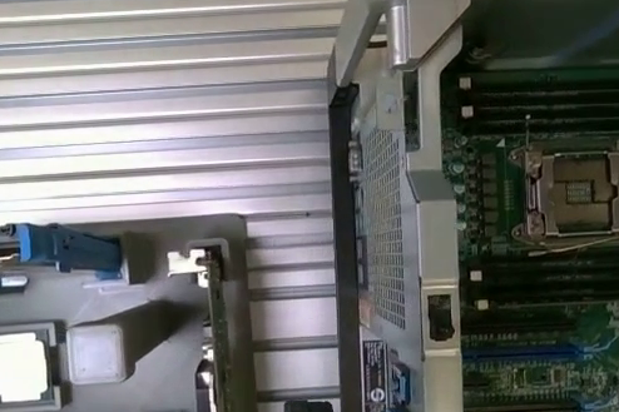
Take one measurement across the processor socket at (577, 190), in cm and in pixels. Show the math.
Actual size ≈ 7.0 cm
Edge pixels: (575, 142), (580, 238)
Size in pixels = √((580 − 575)² + (238 − 142)²) = 96 px
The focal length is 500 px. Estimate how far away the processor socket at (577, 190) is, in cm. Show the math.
Depth = focal length × actual size / size in pixels = 500 × 7.0 / 96 = 36.5 cm
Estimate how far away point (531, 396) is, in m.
0.361
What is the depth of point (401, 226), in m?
0.234
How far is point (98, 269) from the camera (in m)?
0.305
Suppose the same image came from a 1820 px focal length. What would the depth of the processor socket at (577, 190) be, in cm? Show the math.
Depth = focal length × actual size / size in pixels = 1820 × 7.0 / 96 = 132.7 cm
